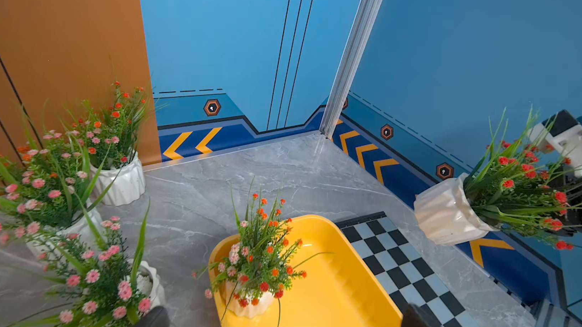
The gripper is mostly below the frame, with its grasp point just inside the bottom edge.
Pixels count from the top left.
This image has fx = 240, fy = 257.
1. lateral delta fingertips to the white faceted pot seen at [449, 222]
[mm]
right: 248
2. Figure out whether the potted gypsophila seen at [109, 128] lies left or right of the hand.
left
3. Tell me the along-axis distance from the gripper's tips to the potted gypsophila seen at [109, 128]. [mm] Number only.
333
